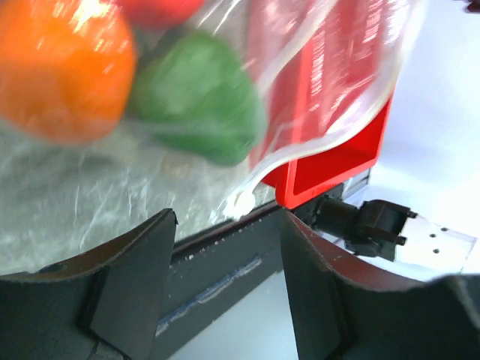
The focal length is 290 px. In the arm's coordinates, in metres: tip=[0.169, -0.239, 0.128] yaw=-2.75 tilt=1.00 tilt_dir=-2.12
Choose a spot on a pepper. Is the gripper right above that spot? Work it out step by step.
Pepper: pixel (72, 89)
Going straight down, the gripper lands at: (110, 170)
Gap right in the image ≈ -0.050 m
Gap up in the image ≈ 0.063 m
Image right, in the arm's axes = (cos(yaw), sin(yaw)) = (cos(-2.75), sin(-2.75)) = (-0.924, -0.382)
Image up, in the arm's axes = (-sin(yaw), cos(yaw)) = (0.382, -0.924)
Move = gap right × image right + gap up × image up = -0.050 × (-0.924, -0.382) + 0.063 × (0.382, -0.924) = (0.070, -0.039) m
New position = tip + move = (0.169, -0.239) + (0.070, -0.039) = (0.239, -0.278) m
Length of the move = √(0.070² + (-0.039)²) = 0.080 m
Lined up (within 0.02 m)? 0.080 ≥ 0.02, so no
